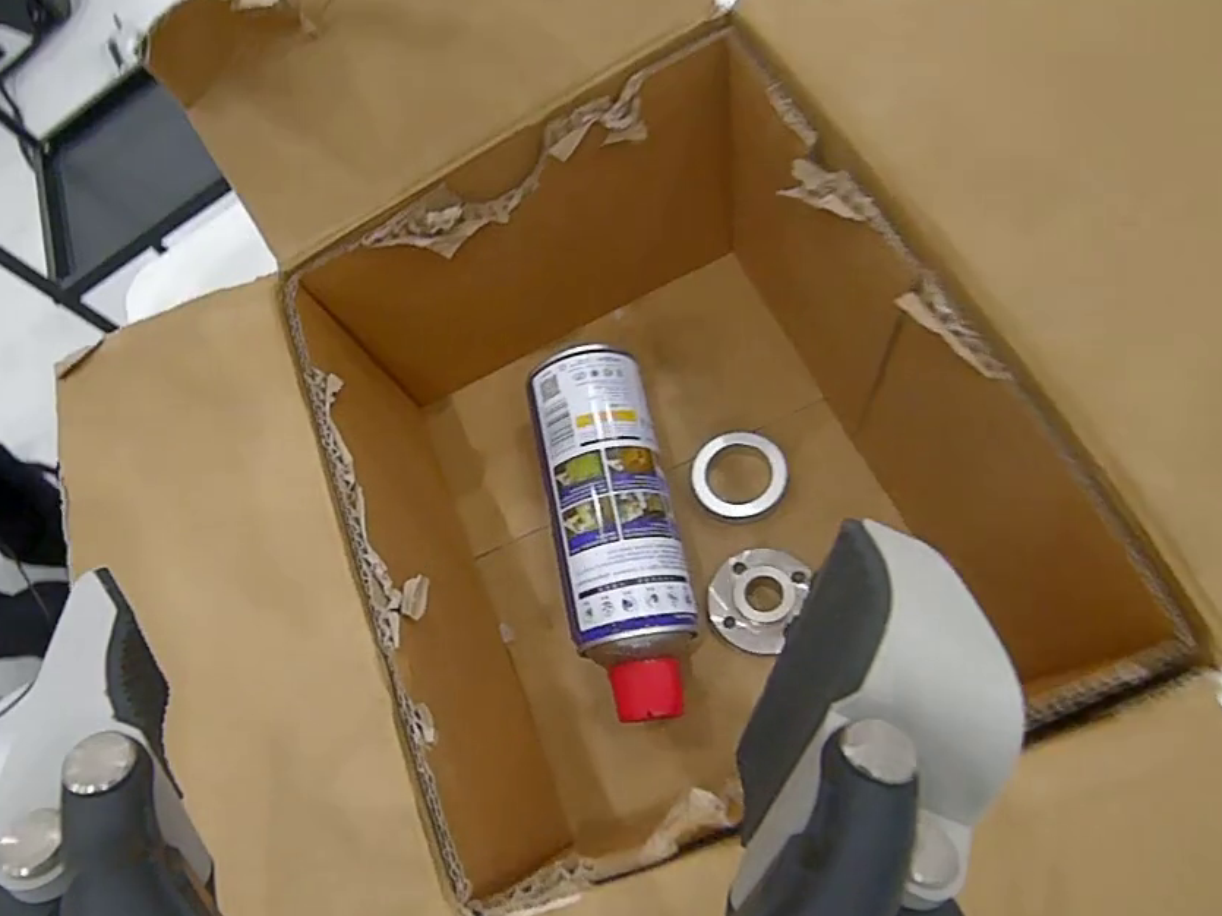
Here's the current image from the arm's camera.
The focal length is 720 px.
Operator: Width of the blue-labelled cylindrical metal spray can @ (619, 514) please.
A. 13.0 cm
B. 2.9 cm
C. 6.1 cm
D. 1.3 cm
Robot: C.
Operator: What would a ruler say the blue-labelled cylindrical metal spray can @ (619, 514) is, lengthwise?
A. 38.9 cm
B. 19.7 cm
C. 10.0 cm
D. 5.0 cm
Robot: B.
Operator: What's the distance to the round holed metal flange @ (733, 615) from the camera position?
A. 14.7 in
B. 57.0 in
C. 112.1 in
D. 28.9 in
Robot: A.
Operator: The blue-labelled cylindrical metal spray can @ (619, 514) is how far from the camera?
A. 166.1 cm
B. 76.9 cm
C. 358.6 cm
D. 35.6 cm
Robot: D.
